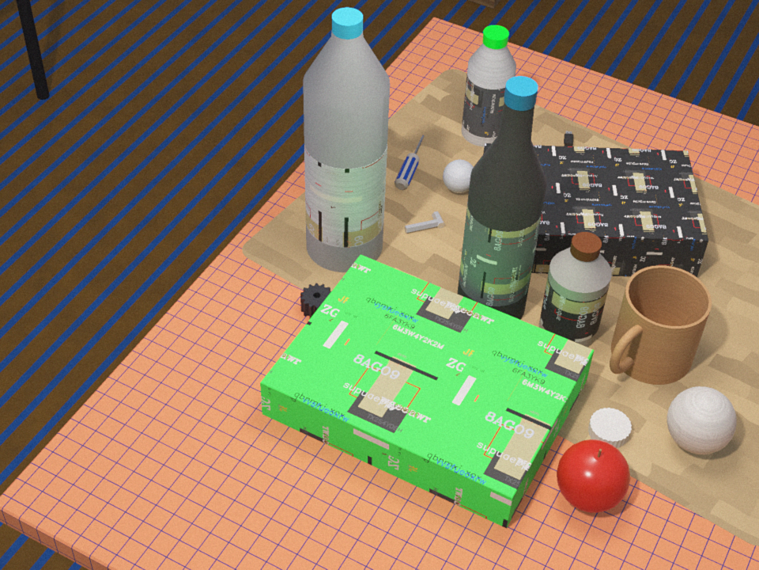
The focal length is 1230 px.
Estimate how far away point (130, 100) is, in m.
2.786
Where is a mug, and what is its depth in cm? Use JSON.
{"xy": [655, 342], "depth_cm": 123.6}
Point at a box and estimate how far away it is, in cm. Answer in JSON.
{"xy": [428, 387], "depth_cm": 120.3}
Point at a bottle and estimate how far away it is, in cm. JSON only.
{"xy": [345, 147], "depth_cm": 124.5}
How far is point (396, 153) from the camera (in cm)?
152.0
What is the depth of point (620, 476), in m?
1.136
